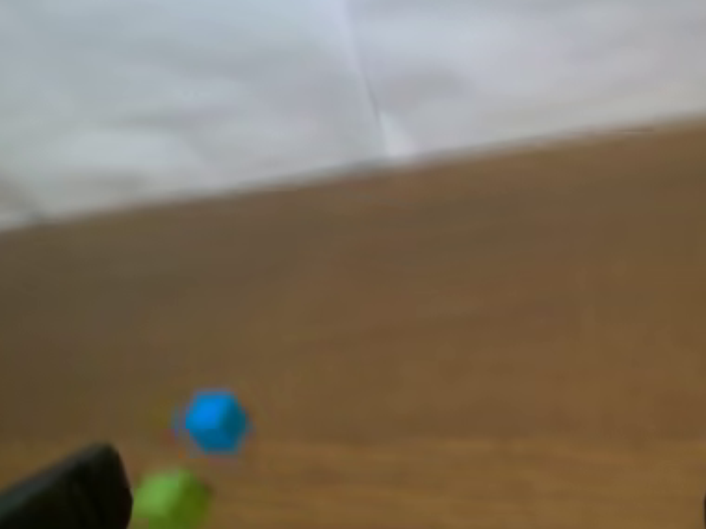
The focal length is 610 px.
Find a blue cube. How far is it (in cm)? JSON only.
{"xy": [210, 420], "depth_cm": 37.2}
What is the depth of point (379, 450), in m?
0.354
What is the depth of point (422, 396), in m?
0.381
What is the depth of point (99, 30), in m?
0.651
